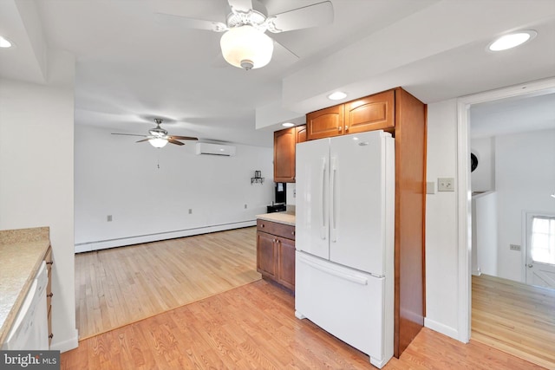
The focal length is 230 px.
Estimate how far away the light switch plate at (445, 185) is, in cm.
202.1
